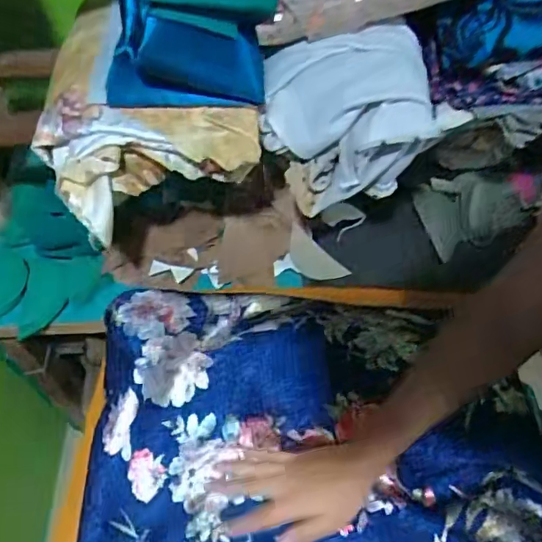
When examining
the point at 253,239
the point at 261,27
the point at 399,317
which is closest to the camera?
the point at 261,27

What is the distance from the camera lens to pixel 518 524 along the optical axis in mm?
494

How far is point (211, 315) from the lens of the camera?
23.63 inches

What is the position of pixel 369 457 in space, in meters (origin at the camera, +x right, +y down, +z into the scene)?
(0.092, 0.174, 0.505)

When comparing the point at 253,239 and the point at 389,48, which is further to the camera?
the point at 253,239

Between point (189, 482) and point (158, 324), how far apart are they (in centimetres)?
16.5

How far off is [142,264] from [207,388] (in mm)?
305

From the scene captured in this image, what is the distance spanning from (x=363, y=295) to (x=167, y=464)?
0.302 metres

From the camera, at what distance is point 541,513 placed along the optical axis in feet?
1.646

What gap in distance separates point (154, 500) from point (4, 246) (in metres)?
0.526

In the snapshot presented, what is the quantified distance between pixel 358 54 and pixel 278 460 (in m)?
0.429

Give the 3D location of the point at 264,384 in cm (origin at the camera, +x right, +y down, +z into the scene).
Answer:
(-0.7, 11.9, 57.0)

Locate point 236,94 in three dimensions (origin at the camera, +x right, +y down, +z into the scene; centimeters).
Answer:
(-3.8, -19.7, 60.4)

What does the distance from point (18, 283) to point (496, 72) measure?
0.724 m

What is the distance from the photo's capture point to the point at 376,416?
543mm

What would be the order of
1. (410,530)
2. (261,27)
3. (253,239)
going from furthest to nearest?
(253,239), (261,27), (410,530)

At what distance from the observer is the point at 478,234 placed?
2.740ft

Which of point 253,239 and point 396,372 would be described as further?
point 253,239

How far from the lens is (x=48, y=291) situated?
829mm

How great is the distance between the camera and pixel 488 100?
0.624 metres

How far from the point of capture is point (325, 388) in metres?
0.567

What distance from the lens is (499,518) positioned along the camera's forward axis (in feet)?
1.618

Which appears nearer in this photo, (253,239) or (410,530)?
(410,530)
